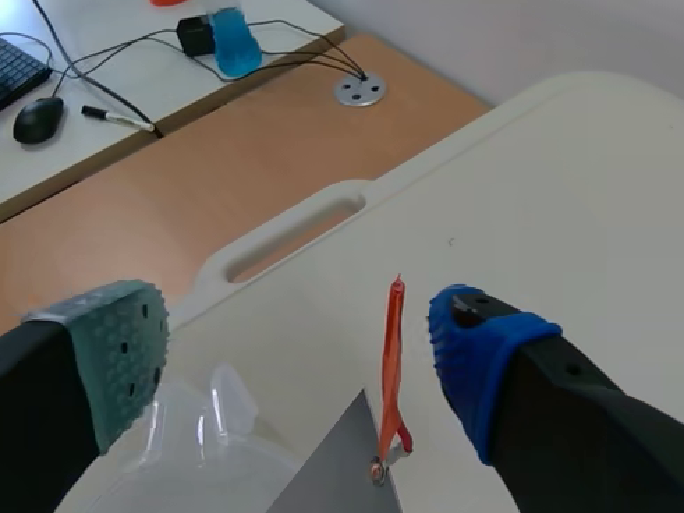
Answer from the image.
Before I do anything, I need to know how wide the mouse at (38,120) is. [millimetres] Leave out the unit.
64
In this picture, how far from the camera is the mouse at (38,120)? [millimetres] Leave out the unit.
789
